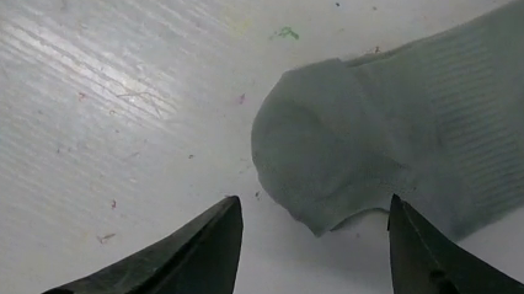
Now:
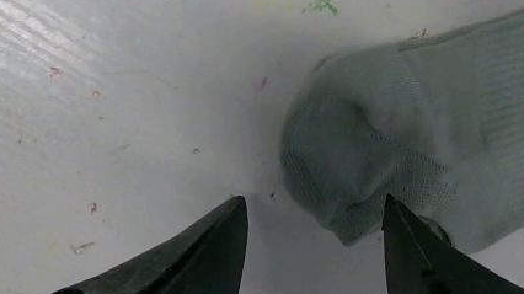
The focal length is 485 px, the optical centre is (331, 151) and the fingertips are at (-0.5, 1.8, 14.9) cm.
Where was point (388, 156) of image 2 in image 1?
[347, 157]
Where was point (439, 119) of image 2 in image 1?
[392, 123]
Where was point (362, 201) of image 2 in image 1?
[326, 196]
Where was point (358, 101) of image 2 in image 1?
[318, 109]
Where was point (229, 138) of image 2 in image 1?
[217, 146]
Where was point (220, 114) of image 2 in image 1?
[209, 126]
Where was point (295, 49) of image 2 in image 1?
[266, 70]
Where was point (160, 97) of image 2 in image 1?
[161, 113]
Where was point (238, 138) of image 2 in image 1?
[224, 145]
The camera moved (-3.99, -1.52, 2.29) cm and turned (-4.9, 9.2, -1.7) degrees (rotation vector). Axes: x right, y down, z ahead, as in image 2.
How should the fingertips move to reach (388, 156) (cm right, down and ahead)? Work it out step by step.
Same point in image 1: (347, 157)
Lens distortion: small
Without the rotation = (347, 157) rotated by (4.9, -9.2, 1.7) degrees = (269, 115)
Disparity in x = 269 − 388 = -119 px
Pixels from centre = 269 − 331 = -62 px
Depth = (focal length × move right − pixels from centre × move ahead) ÷ disparity = (485 × (-3.99) − (-62) × 2.29) ÷ (-119) = (-1935.15 − (-141.98)) ÷ (-119) = -1793.17 ÷ (-119) = 15.1 cm
Right of the camera = (x − centre x) × depth ÷ focal length = (388 − 331) × 15.1 ÷ 485 = 1.8 cm
Down from the camera = (y − centre y) × depth ÷ focal length = (156 − 151) × 15.1 ÷ 485 = 0.2 cm
From the fingertips = (right, down, depth) − fingertips = (1.8, 0.2, 15.1) − (-0.5, 1.8, 14.9) = (2.3, -1.6, 0.2) cm
Would the fingertips close on that exact spot? maybe
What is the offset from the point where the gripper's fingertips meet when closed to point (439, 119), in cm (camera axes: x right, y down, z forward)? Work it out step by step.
Same point in image 1: (392, 123)
Lens distortion: small
Without the rotation = (392, 123) rotated by (4.9, -9.2, 1.7) degrees = (315, 82)
Disparity in x = 315 − 439 = -124 px
Pixels from centre = 315 − 331 = -16 px
Depth = (focal length × move right − pixels from centre × move ahead) ÷ disparity = (485 × (-3.99) − (-16) × 2.29) ÷ (-124) = (-1935.15 − (-36.64)) ÷ (-124) = -1898.51 ÷ (-124) = 15.3 cm
Right of the camera = (x − centre x) × depth ÷ focal length = (439 − 331) × 15.3 ÷ 485 = 3.4 cm
Down from the camera = (y − centre y) × depth ÷ focal length = (119 − 151) × 15.3 ÷ 485 = -1.0 cm
From the fingertips = (right, down, depth) − fingertips = (3.4, -1.0, 15.3) − (-0.5, 1.8, 14.9) = (3.9, -2.8, 0.4) cm
Would the fingertips close on that exact spot? no
